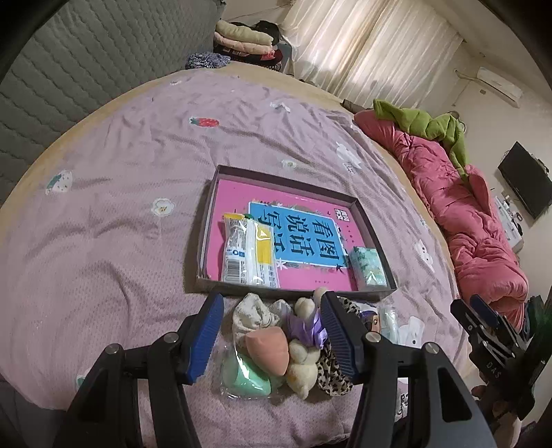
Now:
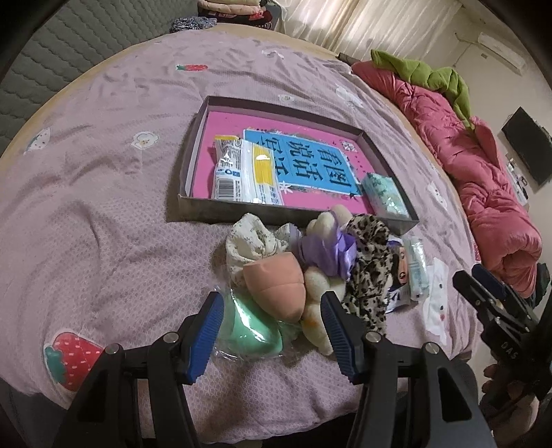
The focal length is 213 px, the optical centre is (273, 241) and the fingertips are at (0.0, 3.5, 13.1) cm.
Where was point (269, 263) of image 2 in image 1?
[264, 338]
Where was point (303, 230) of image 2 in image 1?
[292, 304]
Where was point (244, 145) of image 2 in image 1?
[249, 225]
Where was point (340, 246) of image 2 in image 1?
[316, 328]
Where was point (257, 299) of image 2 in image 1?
[254, 360]
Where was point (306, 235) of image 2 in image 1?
[294, 312]
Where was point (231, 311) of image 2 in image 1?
[235, 367]
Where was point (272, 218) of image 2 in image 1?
[269, 294]
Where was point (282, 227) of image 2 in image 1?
[276, 303]
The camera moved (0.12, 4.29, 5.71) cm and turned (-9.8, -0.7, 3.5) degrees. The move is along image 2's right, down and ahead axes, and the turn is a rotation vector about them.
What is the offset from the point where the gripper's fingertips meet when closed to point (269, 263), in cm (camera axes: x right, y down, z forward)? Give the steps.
Match in image 1: (264, 338)
Lens distortion: too large to triangulate
Depth by eye ≈ 13.7 cm
Right of the camera = (x - centre x) × depth / focal length = (269 - 273) × 13.7 / 213 = -0.3 cm
Down from the camera = (y - centre y) × depth / focal length = (263 - 241) × 13.7 / 213 = 1.4 cm
From the fingertips = (right, down, depth) - fingertips = (-0.3, 1.4, 13.7) - (0.0, 3.5, 13.1) = (-0.3, -2.1, 0.6) cm
If I closed now, would that point be between the fingertips? maybe
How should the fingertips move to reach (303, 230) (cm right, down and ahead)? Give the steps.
Match in image 1: (292, 304)
Lens distortion: too large to triangulate
Depth by eye ≈ 21.0 cm
Right of the camera = (x - centre x) × depth / focal length = (303 - 273) × 21.0 / 213 = 3.0 cm
Down from the camera = (y - centre y) × depth / focal length = (230 - 241) × 21.0 / 213 = -1.1 cm
From the fingertips = (right, down, depth) - fingertips = (3.0, -1.1, 21.0) - (0.0, 3.5, 13.1) = (3.0, -4.6, 7.9) cm
If I closed now, would that point be between the fingertips? no
